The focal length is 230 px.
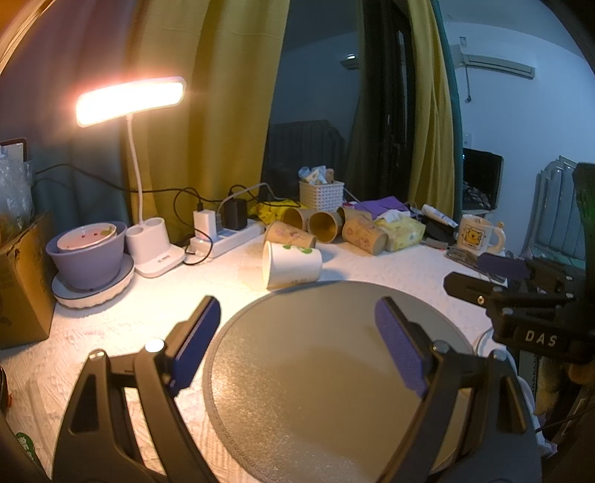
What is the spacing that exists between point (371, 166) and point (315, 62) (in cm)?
64.8

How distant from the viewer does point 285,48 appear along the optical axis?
2.201 feet

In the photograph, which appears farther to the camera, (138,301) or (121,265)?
(121,265)

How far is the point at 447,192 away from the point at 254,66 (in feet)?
3.668

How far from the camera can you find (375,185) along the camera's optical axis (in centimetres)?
120.1

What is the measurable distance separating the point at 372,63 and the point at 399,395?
1447 mm

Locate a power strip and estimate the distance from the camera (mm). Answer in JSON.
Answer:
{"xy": [227, 237], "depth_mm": 459}

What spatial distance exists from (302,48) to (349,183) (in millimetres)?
748

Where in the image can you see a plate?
(93, 298)

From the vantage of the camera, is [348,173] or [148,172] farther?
[348,173]

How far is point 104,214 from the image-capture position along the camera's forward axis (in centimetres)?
32.0

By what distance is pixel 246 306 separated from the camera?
0.965 feet

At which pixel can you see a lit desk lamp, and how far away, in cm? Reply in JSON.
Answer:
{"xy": [130, 99], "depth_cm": 18.5}

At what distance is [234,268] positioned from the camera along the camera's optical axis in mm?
395

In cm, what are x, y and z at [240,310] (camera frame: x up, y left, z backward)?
(-9.1, 7.4, -28.7)

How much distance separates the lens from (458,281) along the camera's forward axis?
0.131 m

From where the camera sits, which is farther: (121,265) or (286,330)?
(121,265)

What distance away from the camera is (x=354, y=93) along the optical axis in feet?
3.393

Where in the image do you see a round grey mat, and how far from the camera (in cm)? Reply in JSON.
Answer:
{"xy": [334, 371], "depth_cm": 19.8}

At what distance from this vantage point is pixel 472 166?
1.365m

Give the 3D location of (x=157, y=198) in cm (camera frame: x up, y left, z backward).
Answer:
(8.6, 27.9, -39.3)
